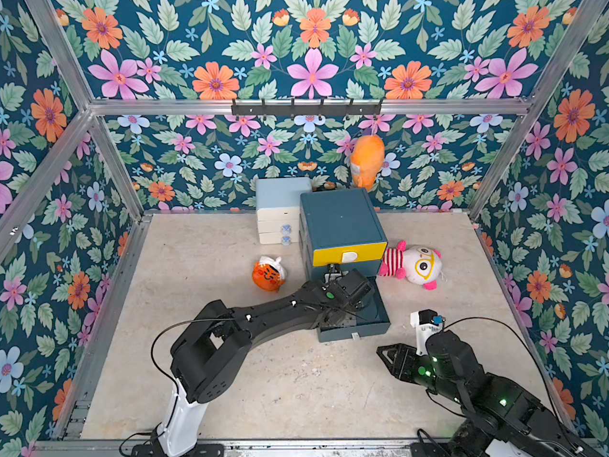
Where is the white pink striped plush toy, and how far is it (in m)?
(423, 265), 0.991 m
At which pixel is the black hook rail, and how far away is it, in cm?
(263, 109), 93.8 cm
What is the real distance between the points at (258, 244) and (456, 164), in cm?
68.2
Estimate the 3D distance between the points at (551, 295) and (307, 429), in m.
0.716
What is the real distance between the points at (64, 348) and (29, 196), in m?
0.401
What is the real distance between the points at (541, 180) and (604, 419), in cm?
58.1
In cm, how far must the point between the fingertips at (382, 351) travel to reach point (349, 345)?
15.7
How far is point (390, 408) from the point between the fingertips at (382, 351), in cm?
16.1
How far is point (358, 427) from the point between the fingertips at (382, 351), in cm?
18.9
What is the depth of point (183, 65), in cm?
88.0
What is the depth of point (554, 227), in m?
0.906
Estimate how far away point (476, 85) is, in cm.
92.5
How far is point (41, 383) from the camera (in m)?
0.805
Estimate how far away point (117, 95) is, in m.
0.940
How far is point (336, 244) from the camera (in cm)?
84.0
